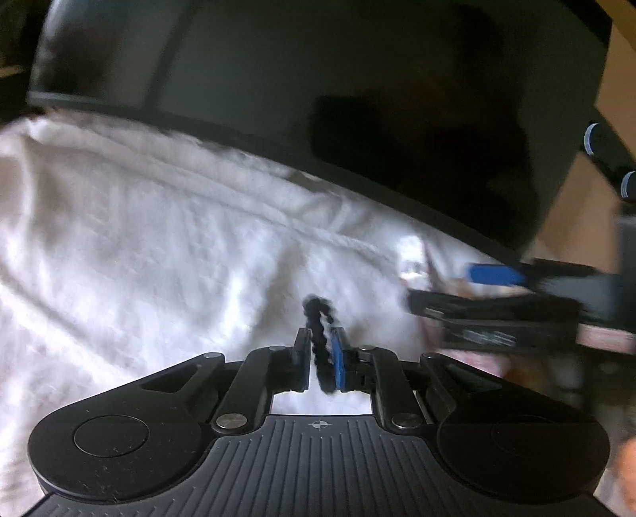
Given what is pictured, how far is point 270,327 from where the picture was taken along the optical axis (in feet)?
0.60

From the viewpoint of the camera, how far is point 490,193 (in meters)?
0.29

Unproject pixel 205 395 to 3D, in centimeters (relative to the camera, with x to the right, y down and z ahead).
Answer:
(-3.1, 3.7, 7.3)

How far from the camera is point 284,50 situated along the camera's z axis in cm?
23.3

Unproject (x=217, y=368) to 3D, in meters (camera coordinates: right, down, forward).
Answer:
(-0.031, 0.033, 0.086)

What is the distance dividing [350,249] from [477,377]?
0.19 meters

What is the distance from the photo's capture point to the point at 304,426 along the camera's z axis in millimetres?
59

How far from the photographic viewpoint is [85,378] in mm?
122

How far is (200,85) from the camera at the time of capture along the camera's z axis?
251 mm

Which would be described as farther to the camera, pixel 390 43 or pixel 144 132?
pixel 144 132

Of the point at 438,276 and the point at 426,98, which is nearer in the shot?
the point at 426,98

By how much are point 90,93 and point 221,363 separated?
0.38 meters

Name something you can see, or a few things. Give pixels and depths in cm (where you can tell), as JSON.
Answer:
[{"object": "black twisted elastic hair tie", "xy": [318, 318]}, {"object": "white textured woven bedspread", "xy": [139, 238], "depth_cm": 18.8}]

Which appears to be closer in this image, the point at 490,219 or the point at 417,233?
the point at 490,219

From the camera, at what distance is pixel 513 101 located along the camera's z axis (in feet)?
0.76

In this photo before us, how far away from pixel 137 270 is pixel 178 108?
19.5 centimetres

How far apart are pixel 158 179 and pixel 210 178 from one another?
0.06 meters

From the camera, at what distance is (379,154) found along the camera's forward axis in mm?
282
